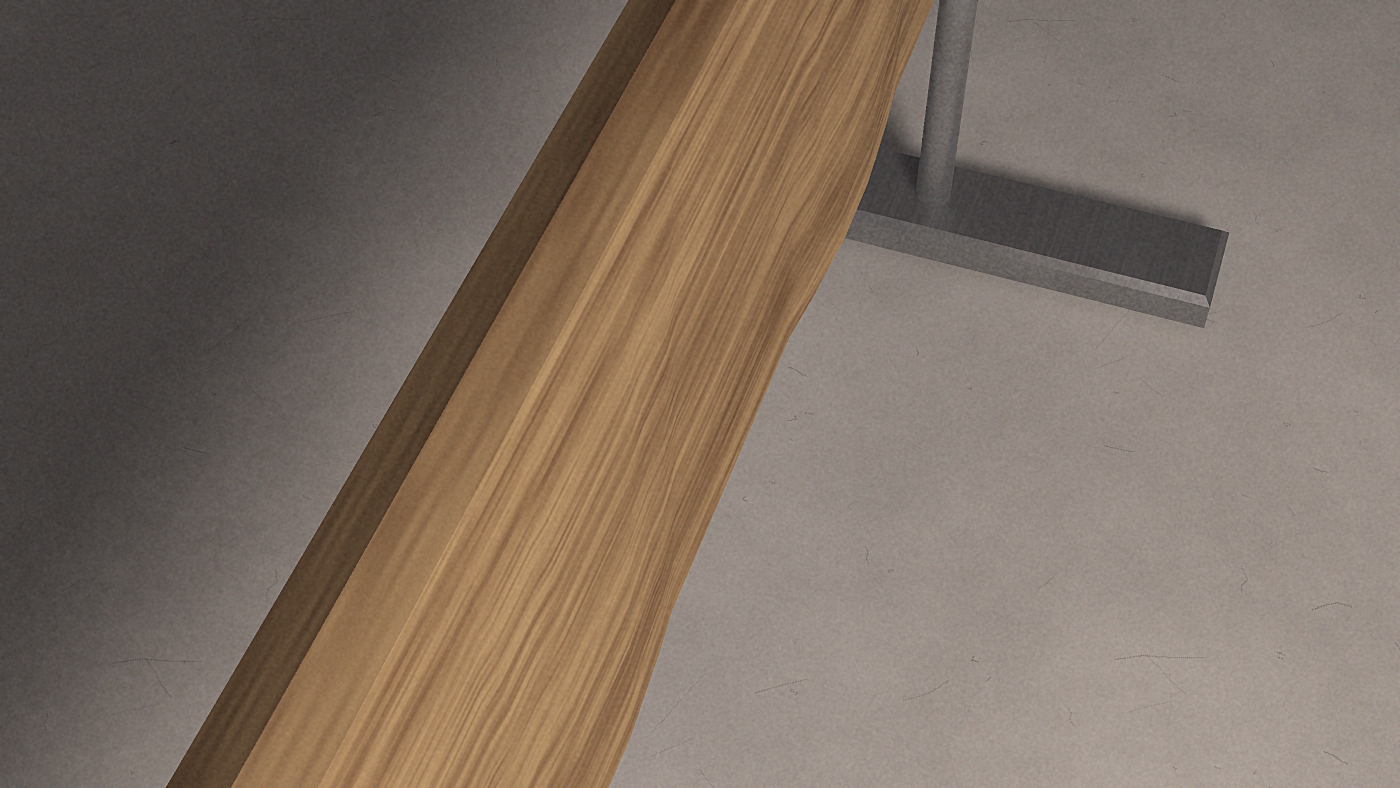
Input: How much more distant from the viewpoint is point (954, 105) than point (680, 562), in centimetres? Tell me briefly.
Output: Point (954, 105) is farther from the camera than point (680, 562) by 22.5 cm.
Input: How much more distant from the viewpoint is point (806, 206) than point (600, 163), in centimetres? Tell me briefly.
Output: Point (806, 206) is farther from the camera than point (600, 163) by 9.5 cm.
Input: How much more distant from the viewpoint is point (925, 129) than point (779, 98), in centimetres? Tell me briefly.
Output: Point (925, 129) is farther from the camera than point (779, 98) by 24.4 cm.
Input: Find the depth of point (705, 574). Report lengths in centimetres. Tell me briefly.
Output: The z-distance from the camera to point (705, 574) is 50.9 cm.
